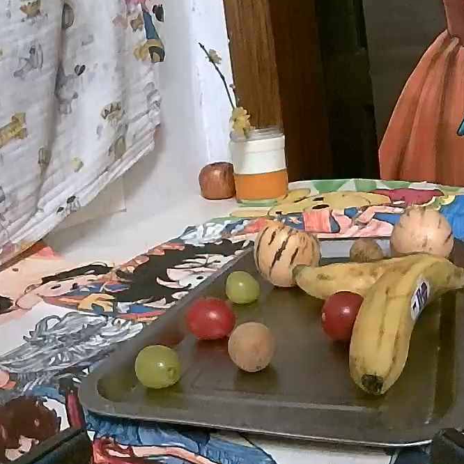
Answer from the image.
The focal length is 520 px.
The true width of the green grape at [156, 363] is 2.6 centimetres.
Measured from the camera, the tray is 26.1 centimetres away.
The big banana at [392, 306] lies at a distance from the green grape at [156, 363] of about 13.0 centimetres.
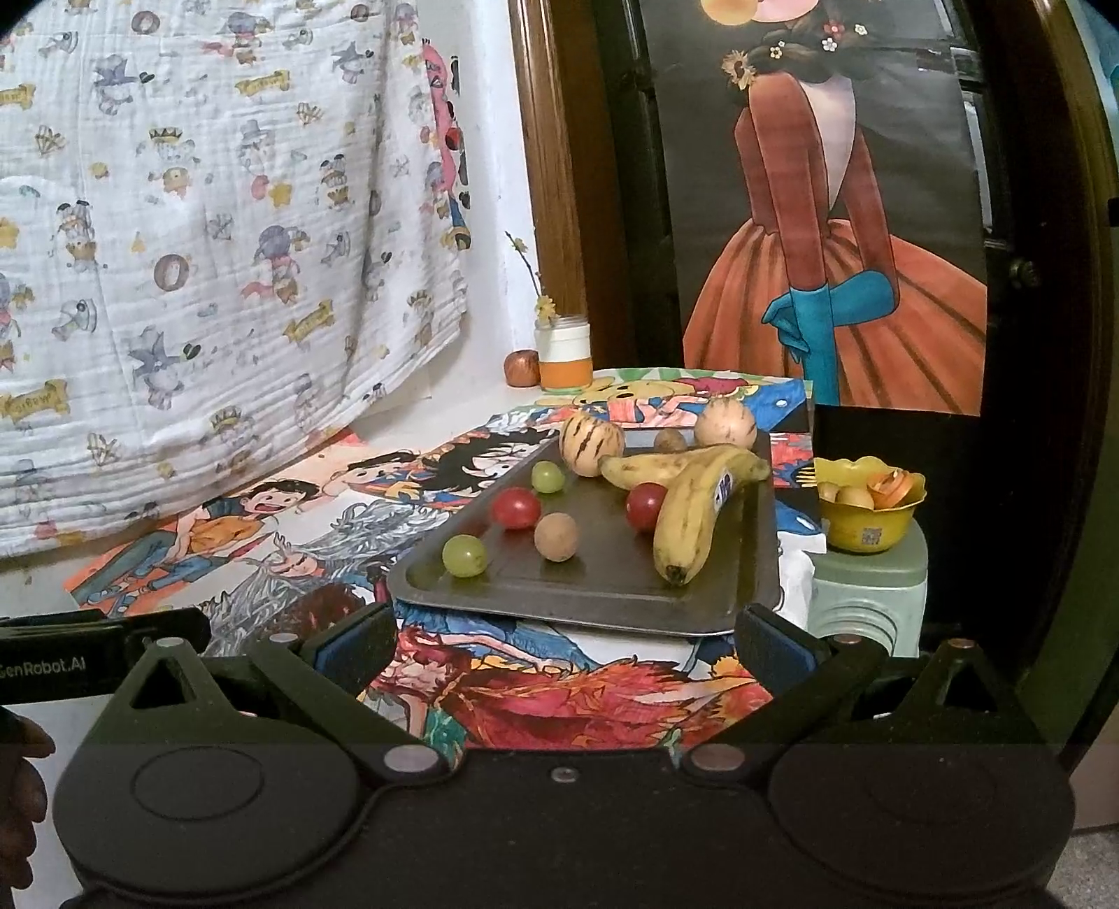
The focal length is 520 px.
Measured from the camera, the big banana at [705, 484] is 28.1 centimetres away.
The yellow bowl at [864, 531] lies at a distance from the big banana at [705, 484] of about 53.9 centimetres.
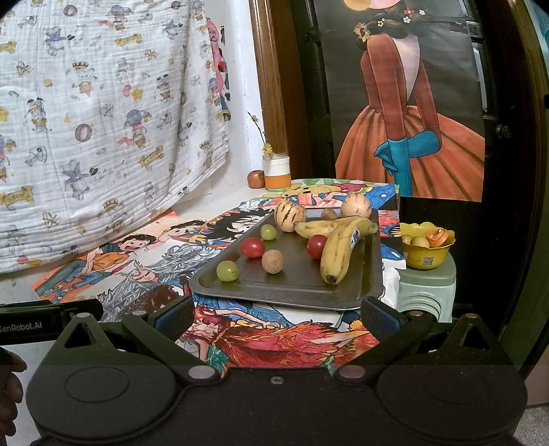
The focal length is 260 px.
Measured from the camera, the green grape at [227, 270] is 28.4 centimetres away.
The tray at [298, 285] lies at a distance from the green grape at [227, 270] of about 8.1 centimetres.
